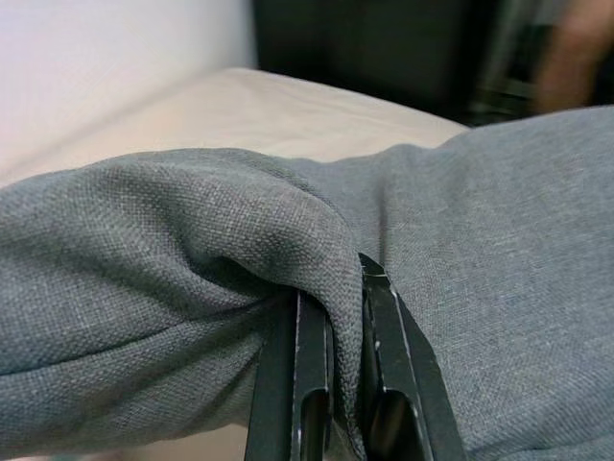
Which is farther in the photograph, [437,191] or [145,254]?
[437,191]

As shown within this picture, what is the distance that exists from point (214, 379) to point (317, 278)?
41 millimetres

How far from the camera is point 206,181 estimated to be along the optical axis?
3.18 inches

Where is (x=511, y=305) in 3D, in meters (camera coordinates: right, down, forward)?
(0.050, 0.019, 0.096)

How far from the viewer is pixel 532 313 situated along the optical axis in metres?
0.094

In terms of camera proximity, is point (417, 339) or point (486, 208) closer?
point (417, 339)

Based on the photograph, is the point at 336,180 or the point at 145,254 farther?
the point at 336,180

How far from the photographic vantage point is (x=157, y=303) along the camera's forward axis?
0.085m

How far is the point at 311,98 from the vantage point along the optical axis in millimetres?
906

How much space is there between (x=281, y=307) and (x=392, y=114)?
2.766 ft

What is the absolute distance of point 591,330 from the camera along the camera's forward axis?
90mm

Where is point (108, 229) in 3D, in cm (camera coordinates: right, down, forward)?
(-4.0, 0.0, 7.7)

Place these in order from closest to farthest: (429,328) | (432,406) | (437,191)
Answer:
(432,406), (429,328), (437,191)

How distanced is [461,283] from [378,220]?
3.1cm

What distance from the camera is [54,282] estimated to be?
0.078 meters

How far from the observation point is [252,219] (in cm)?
7.7

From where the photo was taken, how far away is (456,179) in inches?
4.87

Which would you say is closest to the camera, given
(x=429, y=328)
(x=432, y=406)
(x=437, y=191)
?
(x=432, y=406)

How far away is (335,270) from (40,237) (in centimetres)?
5.8

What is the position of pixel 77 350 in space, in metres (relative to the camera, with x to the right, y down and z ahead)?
(-0.046, 0.024, 0.077)

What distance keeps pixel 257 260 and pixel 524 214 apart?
79mm

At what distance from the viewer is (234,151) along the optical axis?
121 millimetres
